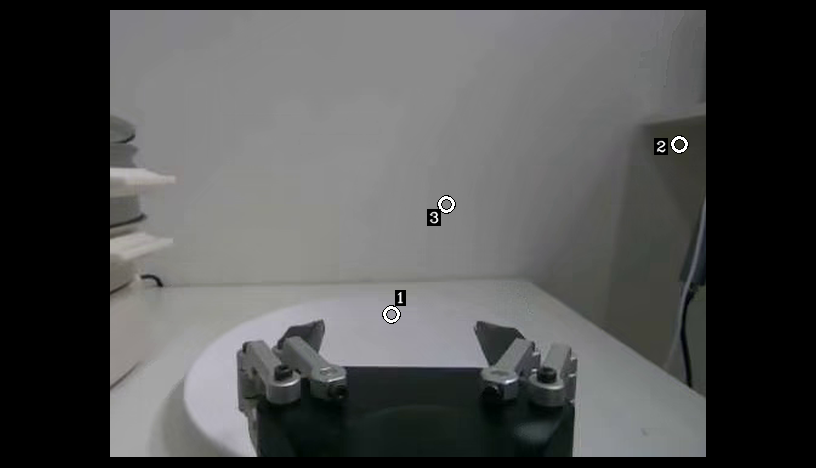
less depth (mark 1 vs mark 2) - mark 1
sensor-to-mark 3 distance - 69.8 cm
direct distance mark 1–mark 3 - 24.5 cm
